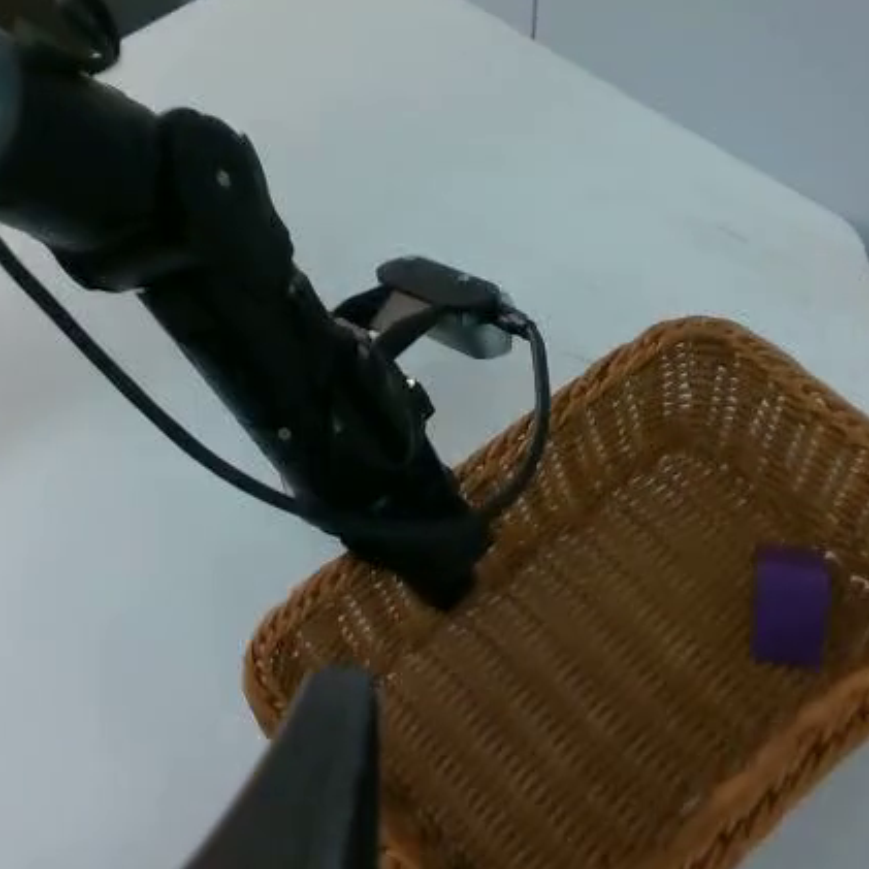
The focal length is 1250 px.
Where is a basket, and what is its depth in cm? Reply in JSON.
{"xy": [585, 717], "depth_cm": 58.5}
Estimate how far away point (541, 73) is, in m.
0.889
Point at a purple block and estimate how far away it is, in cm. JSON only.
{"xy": [791, 587], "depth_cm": 58.5}
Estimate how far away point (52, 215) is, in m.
0.404
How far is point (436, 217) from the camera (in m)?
0.806
